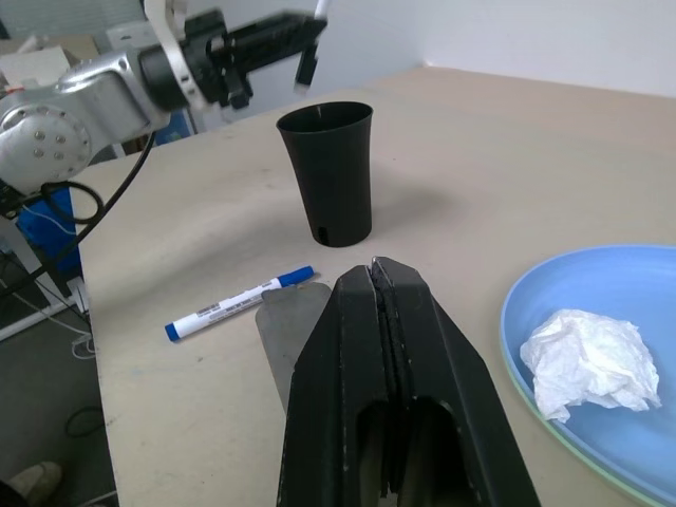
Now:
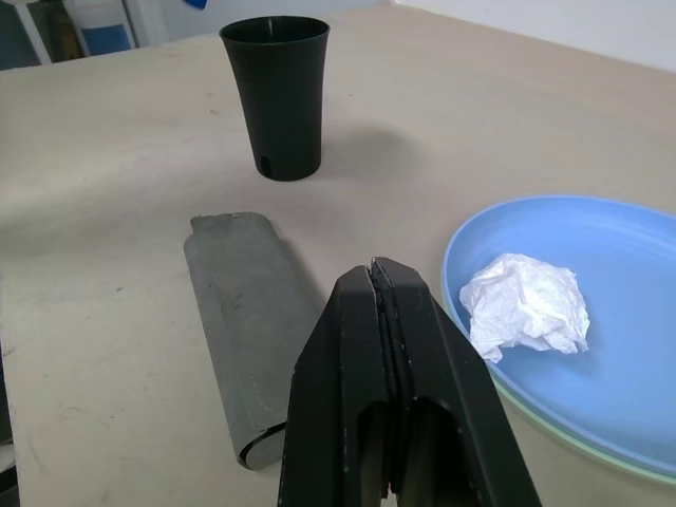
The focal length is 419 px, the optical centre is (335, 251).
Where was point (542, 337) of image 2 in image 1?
[609, 395]
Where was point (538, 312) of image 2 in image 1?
[601, 369]
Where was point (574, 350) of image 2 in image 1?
[644, 407]
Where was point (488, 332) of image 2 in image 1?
[552, 391]
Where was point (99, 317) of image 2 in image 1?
[185, 387]
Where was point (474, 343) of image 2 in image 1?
[540, 403]
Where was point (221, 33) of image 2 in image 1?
[277, 124]
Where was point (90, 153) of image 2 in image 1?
[165, 234]
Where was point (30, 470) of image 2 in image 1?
out of view
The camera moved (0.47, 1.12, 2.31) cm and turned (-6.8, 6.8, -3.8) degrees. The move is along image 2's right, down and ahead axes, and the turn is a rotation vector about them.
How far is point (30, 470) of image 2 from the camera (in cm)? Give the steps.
In image 1: out of view, so can't triangulate
Depth ≈ 19.3 cm
